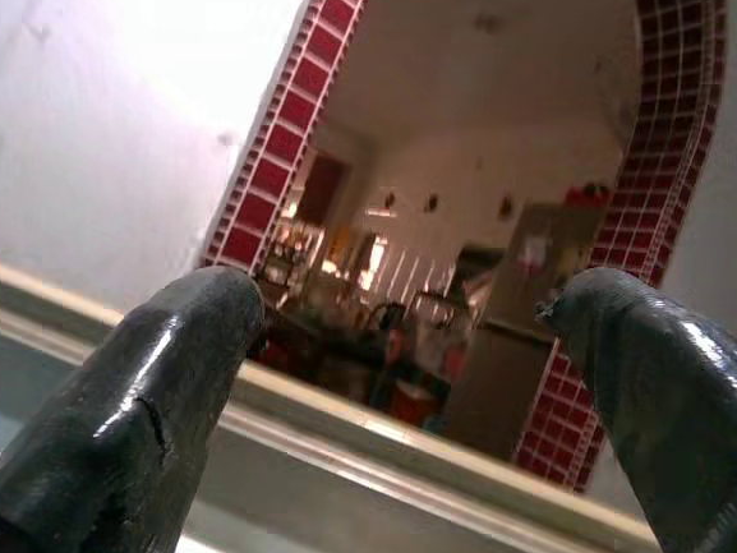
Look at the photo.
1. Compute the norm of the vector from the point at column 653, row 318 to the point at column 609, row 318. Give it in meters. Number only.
0.009
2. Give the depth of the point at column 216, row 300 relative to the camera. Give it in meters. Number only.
0.082
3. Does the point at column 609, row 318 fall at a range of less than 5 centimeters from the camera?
no
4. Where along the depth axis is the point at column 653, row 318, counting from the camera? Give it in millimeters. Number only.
77
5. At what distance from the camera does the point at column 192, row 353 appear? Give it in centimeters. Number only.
7.2
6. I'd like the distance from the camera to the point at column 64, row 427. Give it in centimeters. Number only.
5.7
